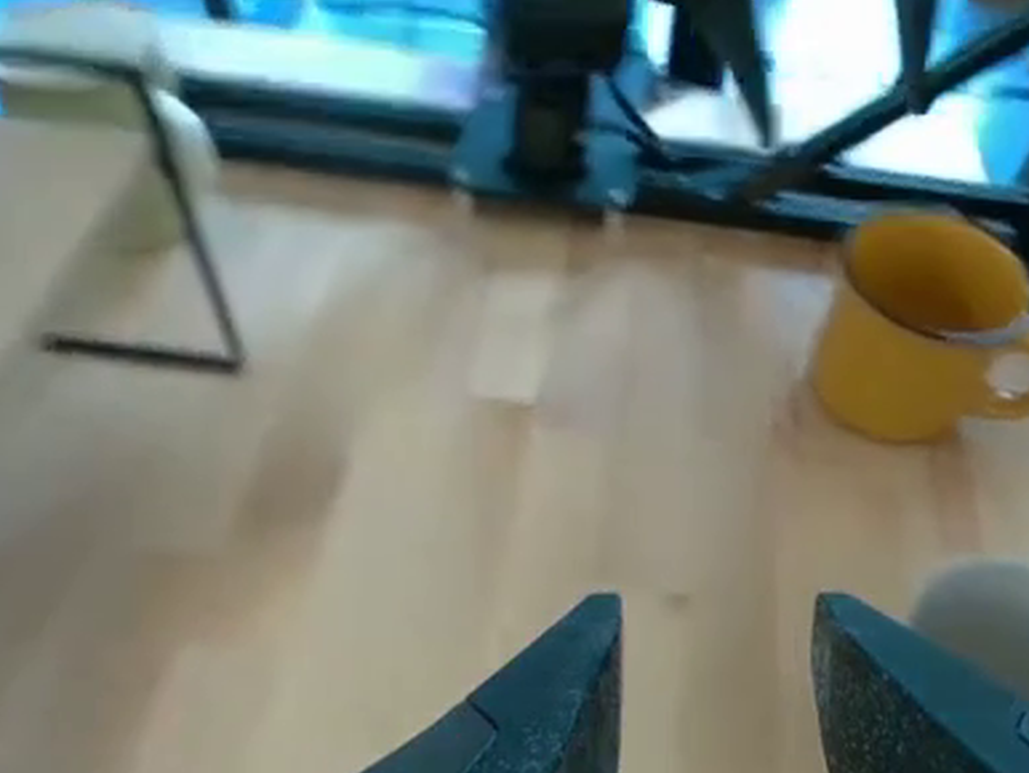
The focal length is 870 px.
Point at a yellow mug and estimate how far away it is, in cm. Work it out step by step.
Pixel: (955, 267)
Edges: (901, 214), (952, 426)
Apparent size = √((952 − 901)² + (426 − 214)²) = 218 px
Physical size ≈ 12.9 cm
Distance = focal length × physical size ÷ apparent size = 870 × 12.9 ÷ 218 = 51.5 cm
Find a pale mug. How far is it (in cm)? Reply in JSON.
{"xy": [1003, 614], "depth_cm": 37.5}
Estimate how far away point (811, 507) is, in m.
0.489
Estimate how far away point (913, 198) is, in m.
0.660
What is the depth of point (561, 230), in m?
0.614
